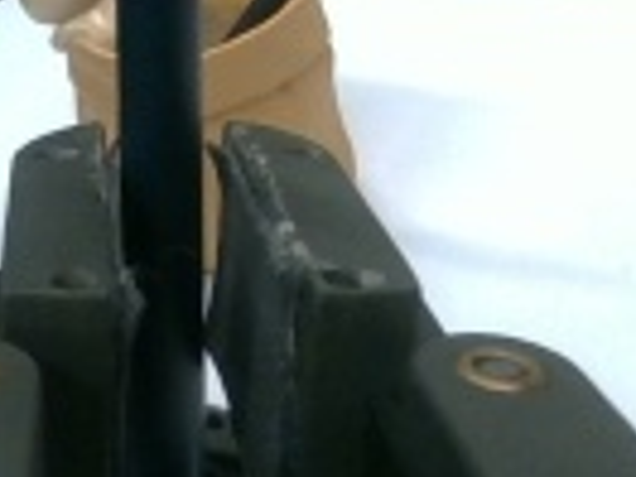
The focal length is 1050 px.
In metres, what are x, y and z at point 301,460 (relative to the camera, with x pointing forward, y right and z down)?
(0.084, -0.002, 0.018)

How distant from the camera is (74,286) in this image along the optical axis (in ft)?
0.250

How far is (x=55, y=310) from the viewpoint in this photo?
0.074 metres

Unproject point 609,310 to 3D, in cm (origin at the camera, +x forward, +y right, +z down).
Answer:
(28.1, 7.0, 1.8)

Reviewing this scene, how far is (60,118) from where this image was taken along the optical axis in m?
0.425

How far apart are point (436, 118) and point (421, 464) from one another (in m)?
0.302

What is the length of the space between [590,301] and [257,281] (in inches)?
8.25

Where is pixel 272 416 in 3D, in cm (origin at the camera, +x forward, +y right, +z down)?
(8.6, -0.4, 1.4)

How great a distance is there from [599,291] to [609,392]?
0.036 meters

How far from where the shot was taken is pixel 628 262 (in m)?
0.295

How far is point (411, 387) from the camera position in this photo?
0.077m

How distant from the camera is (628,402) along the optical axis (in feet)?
0.841

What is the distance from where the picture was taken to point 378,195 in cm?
33.9

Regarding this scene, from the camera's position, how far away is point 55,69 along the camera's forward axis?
0.465 metres

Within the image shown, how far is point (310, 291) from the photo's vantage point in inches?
3.19
